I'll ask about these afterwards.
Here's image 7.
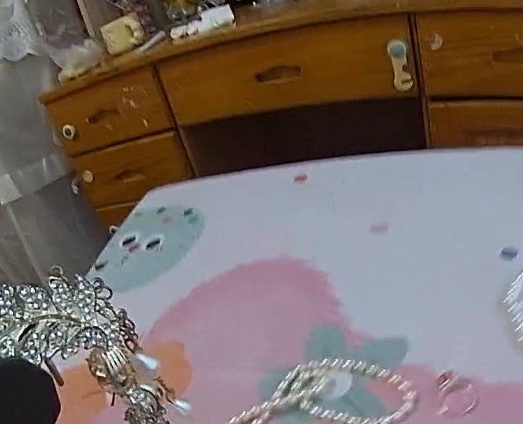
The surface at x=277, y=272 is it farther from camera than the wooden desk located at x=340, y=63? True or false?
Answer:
False.
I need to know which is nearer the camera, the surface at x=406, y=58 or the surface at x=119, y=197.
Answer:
surface at x=406, y=58
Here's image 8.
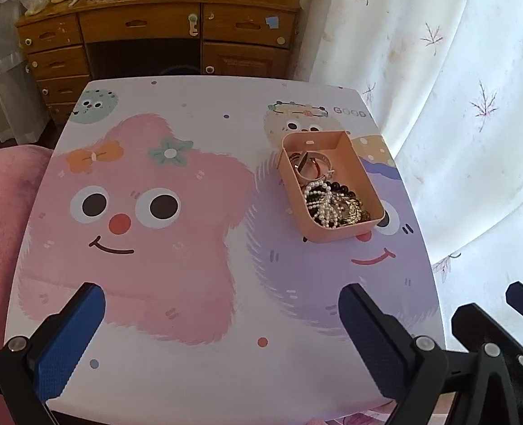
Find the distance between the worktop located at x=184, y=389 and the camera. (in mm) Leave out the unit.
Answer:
278
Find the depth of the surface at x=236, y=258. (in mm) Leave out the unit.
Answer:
377
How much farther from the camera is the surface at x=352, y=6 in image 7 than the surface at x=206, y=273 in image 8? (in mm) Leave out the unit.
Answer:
435
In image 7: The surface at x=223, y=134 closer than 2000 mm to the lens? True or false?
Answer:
True.
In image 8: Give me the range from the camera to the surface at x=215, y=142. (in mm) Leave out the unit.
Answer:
477
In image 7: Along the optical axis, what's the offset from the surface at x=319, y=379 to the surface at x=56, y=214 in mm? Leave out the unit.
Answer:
1044
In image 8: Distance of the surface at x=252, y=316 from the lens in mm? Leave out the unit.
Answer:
340
